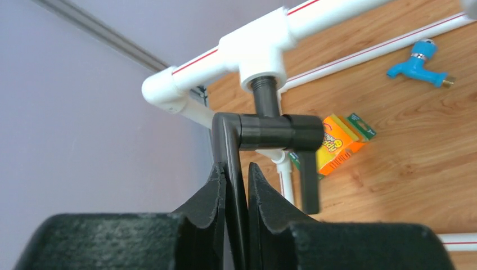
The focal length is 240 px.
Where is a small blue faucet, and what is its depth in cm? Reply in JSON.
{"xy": [416, 66], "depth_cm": 46.1}
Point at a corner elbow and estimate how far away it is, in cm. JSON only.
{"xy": [160, 90], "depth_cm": 25.2}
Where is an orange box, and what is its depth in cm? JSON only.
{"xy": [334, 143], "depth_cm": 46.4}
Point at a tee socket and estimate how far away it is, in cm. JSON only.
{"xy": [261, 53], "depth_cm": 19.3}
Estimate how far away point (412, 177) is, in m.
0.439
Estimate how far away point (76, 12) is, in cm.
51.8
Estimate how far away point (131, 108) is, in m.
0.575
